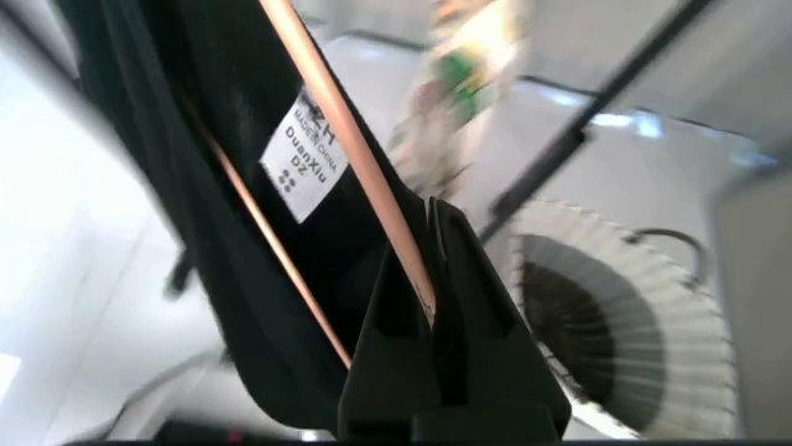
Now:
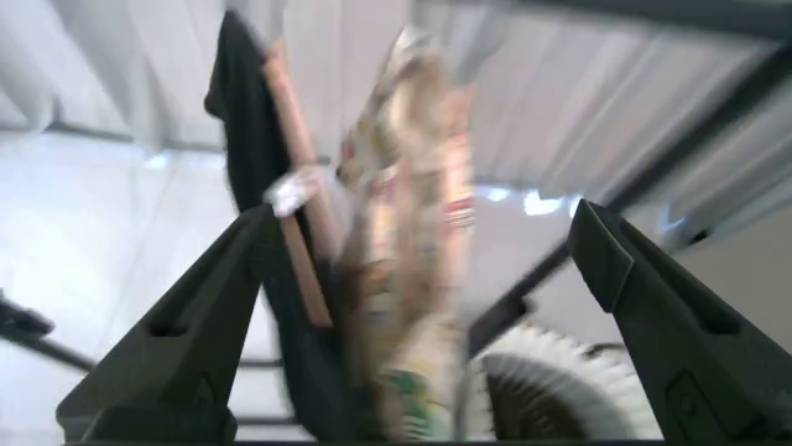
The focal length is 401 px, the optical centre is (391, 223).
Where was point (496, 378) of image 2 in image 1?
[529, 267]
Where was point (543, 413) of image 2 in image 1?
[569, 311]
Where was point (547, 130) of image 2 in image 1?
[633, 27]
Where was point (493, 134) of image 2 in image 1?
[571, 26]
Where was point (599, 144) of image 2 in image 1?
[690, 50]
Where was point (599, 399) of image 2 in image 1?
[631, 293]
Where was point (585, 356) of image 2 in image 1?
[626, 243]
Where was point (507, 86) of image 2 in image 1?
out of view
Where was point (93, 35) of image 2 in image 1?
out of view
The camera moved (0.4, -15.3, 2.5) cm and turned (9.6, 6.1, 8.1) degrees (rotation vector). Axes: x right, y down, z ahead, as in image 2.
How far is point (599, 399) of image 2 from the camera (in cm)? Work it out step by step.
Same point in image 1: (631, 293)
Lens distortion: small
Without the rotation = (631, 293) rotated by (-9.6, -6.1, -8.1) degrees = (595, 327)
Parallax in y = 327 - 399 = -72 px
Pixels from centre = 327 - 223 = 104 px
Depth = (focal length · move down - pixels from centre · move ahead) / parallax = (401 · (-15.3) - 104 · 2.5) / (-72) = (-6135.3 - 260) / (-72) = -6395.3 / (-72) = 88.8 cm
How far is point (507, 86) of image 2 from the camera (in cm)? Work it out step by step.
Same point in image 1: out of view, so can't triangulate
Depth ≈ 111.5 cm
